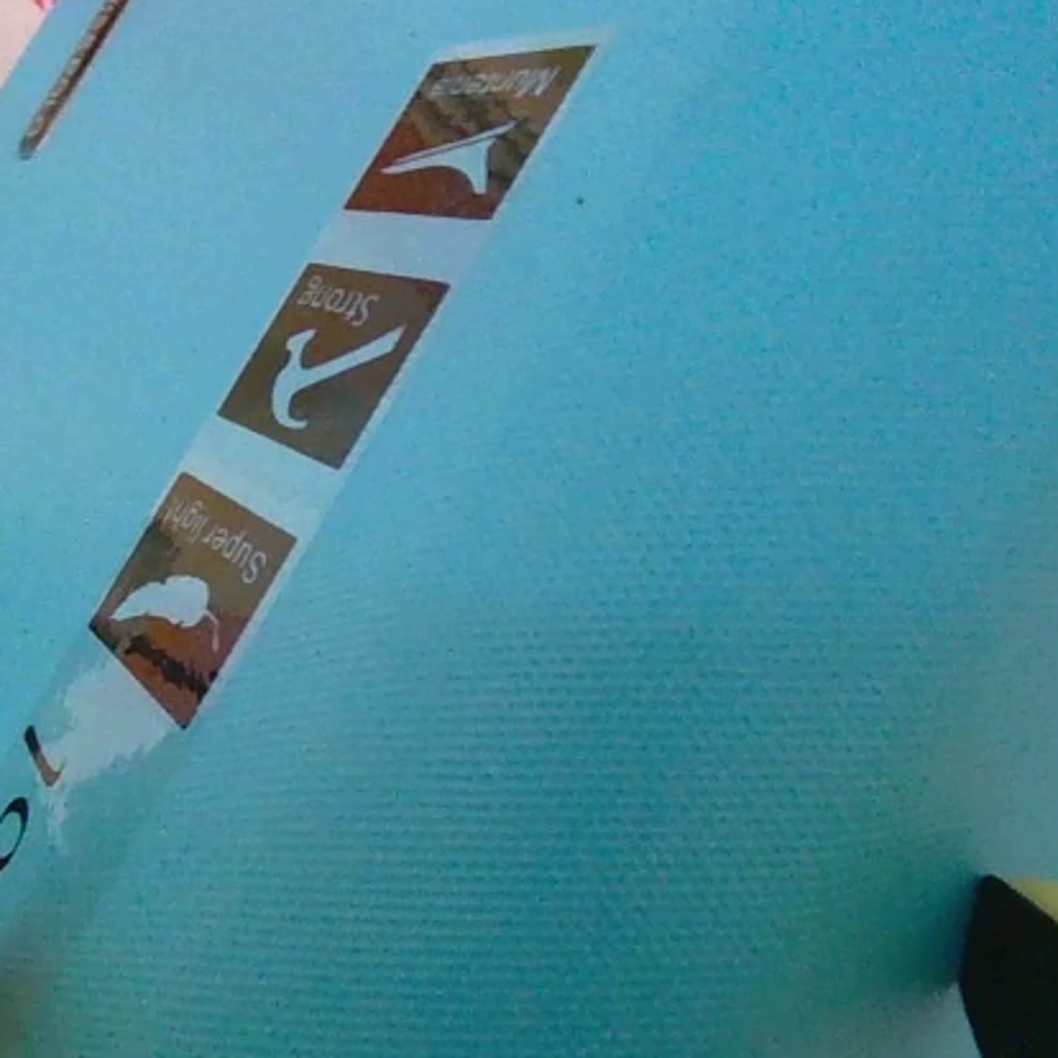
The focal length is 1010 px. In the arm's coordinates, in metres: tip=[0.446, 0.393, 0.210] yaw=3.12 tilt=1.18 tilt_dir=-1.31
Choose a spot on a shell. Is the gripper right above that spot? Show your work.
Shell: pixel (719, 586)
Where the gripper would land: (466, 939)
Offset right in the picture ~ 0.032 m
Offset up in the picture ~ 0.023 m
Picture right, in the arm's axes = (cos(yaw), sin(yaw)) = (cos(3.12), sin(3.12)) = (-1.000, 0.022)
Picture up, in the arm's axes = (-sin(yaw), cos(yaw)) = (-0.022, -1.000)
Move = offset right * picture right + offset up * picture up = 0.032 * (-1.000, 0.022) + 0.023 * (-0.022, -1.000) = (-0.033, -0.022) m
New position = tip + move = (0.446, 0.393) + (-0.033, -0.022) = (0.413, 0.371) m
Distance to move = sqrt((-0.033)**2 + (-0.022)**2) = 0.040 m
Lined up (within 0.02 m)? 0.040 >= 0.02, so no
